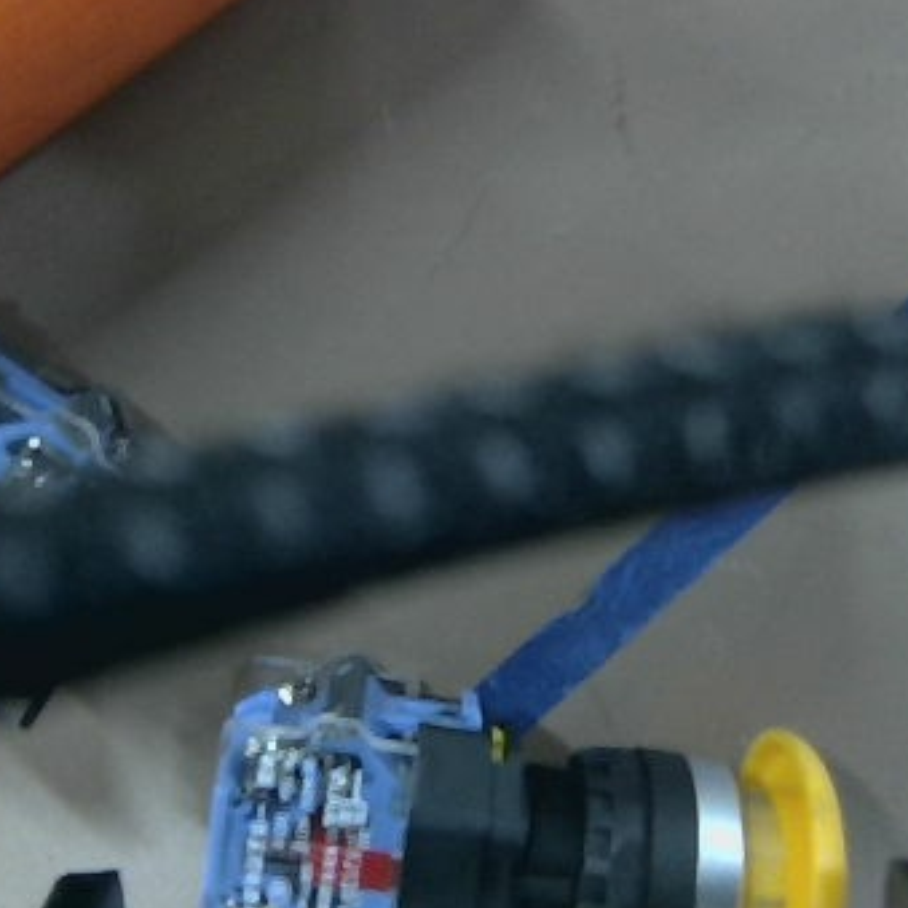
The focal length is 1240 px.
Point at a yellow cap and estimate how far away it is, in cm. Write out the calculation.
Location: (799, 853)
Opposite edges: (747, 886), (846, 891)
Apparent span = √((846 - 747)² + (891 - 886)²) = 99 px
Physical span ≈ 1.1 cm
Distance = focal length · physical span / apparent span = 1240 · 1.1 / 99 = 13.8 cm
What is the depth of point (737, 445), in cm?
17.3
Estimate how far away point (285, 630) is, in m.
0.173
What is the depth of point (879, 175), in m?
0.169
